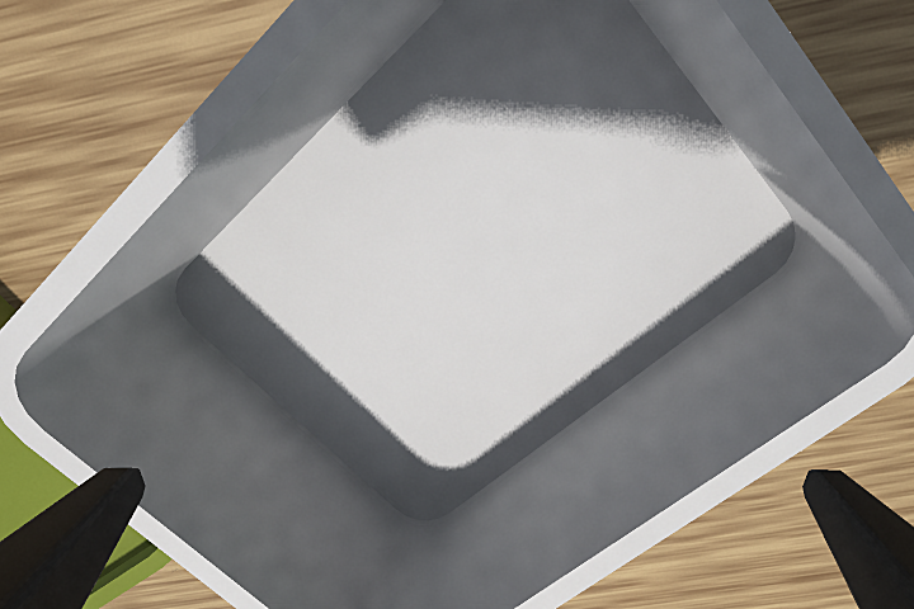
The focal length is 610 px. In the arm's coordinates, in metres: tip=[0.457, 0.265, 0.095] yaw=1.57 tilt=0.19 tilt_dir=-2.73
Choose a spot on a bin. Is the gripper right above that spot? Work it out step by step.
Bin: pixel (475, 300)
Spot straight below the gripper: (510, 283)
Gap right in the image ≈ -0.011 m
Gap up in the image ≈ -0.006 m
Image right, in the arm's axes = (cos(yaw), sin(yaw)) = (cos(1.57), sin(1.57)) = (0.001, 1.000)
Image up, in the arm's axes = (-sin(yaw), cos(yaw)) = (-1.000, 0.001)
Move = gap right * image right + gap up * image up = -0.011 * (0.001, 1.000) + (-0.006) * (-1.000, 0.001) = (0.006, -0.011) m
New position = tip + move = (0.457, 0.265) + (0.006, -0.011) = (0.463, 0.254) m
Distance to move = sqrt(0.006^2 + (-0.011)^2) = 0.013 m
Lined up (within 0.02 m)? 0.013 < 0.02, so yes
